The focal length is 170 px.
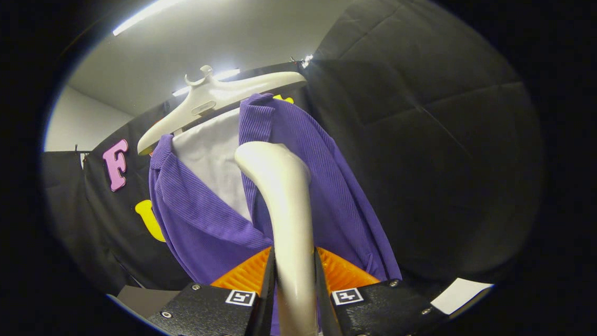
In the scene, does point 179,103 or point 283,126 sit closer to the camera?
point 283,126

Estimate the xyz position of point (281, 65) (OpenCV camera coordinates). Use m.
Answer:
(-0.111, -0.866, 1.058)

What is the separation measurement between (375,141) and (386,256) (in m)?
0.590

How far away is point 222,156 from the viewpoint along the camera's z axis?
0.249m

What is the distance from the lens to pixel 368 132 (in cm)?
72.3

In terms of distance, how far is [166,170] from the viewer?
0.207 metres

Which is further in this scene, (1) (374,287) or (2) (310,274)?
(2) (310,274)

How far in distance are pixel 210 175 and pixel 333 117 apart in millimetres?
822

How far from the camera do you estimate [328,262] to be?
104mm

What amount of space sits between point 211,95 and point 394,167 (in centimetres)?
68.3

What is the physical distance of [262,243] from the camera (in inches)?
8.06

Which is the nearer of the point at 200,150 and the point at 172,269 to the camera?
the point at 200,150

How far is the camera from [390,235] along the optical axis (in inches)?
26.73

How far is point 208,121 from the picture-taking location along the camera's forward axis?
9.85 inches

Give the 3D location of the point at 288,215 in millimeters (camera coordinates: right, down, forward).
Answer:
(-7, 40, 122)

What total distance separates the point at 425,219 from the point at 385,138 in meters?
0.421

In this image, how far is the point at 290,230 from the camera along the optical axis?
0.118 metres

